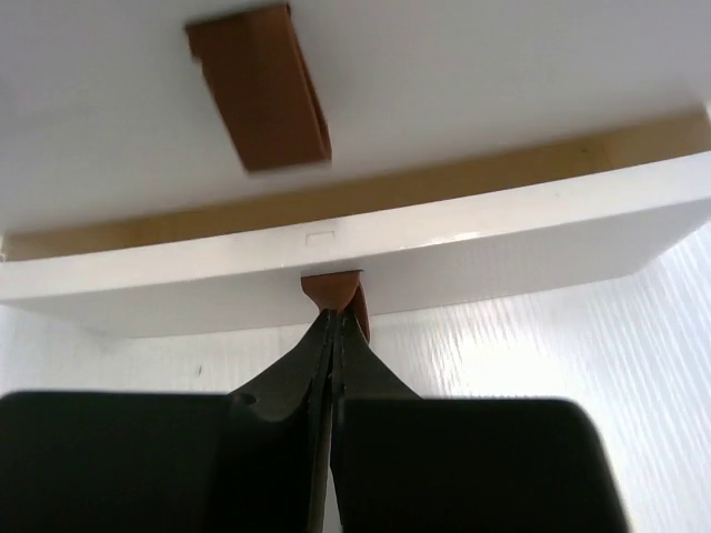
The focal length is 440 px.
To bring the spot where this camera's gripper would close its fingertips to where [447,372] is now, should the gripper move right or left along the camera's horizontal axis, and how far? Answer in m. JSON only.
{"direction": "right", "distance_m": 0.045}

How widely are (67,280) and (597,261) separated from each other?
0.585 feet

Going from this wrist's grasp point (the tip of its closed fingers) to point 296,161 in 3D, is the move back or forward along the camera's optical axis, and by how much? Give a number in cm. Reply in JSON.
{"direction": "back", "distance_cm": 4.7}

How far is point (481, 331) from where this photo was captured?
185mm

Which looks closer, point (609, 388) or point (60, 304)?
point (60, 304)

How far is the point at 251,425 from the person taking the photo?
40mm

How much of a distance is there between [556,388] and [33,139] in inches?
7.67

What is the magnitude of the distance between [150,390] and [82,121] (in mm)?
134

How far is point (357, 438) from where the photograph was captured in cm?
3.2

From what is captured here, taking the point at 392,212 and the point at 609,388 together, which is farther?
the point at 609,388

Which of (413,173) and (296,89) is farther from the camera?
(413,173)

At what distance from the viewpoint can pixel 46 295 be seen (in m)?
0.136

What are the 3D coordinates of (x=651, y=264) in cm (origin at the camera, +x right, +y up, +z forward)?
(12.4, 0.4, 18.0)

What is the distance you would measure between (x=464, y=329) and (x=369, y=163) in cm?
8.3

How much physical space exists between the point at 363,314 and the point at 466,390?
6.2cm

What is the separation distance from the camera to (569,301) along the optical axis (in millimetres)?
182

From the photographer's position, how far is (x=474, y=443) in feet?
0.104

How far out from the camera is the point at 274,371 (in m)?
0.092

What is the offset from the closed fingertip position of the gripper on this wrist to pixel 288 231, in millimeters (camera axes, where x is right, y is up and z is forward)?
(-14, 29, -21)

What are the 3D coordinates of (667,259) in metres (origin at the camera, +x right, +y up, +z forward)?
(0.130, 0.006, 0.180)

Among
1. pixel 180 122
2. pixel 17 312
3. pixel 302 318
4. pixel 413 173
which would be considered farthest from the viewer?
pixel 17 312

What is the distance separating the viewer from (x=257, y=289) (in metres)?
0.144

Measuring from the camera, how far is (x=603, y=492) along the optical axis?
30 millimetres

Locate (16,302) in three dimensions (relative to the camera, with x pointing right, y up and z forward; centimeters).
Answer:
(-11.1, -1.0, 14.1)

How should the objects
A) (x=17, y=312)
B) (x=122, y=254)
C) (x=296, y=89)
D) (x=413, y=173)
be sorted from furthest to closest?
(x=17, y=312) > (x=413, y=173) > (x=122, y=254) > (x=296, y=89)

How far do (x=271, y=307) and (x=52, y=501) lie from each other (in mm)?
139

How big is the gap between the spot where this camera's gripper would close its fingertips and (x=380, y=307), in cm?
3.6
